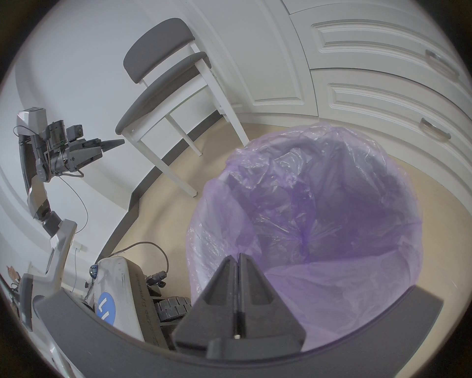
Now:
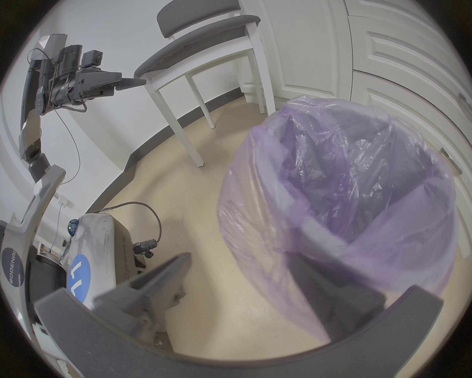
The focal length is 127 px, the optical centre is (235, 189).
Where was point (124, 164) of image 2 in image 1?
[127, 204]
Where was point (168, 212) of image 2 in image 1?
[172, 244]
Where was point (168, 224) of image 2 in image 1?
[175, 254]
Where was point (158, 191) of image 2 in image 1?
[161, 225]
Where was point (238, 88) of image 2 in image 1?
[216, 111]
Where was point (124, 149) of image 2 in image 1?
[125, 190]
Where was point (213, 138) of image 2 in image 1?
[201, 166]
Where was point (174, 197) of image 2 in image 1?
[176, 229]
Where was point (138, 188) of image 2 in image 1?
[144, 224]
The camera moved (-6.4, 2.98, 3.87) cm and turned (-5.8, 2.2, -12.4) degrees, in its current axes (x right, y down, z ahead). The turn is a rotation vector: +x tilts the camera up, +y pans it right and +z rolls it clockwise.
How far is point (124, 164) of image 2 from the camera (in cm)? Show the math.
Match in image 1: (127, 204)
Lens distortion: too large to triangulate
Depth: about 76.9 cm
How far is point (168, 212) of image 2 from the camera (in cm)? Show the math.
Match in image 1: (172, 244)
Lens distortion: too large to triangulate
Depth: about 46.1 cm
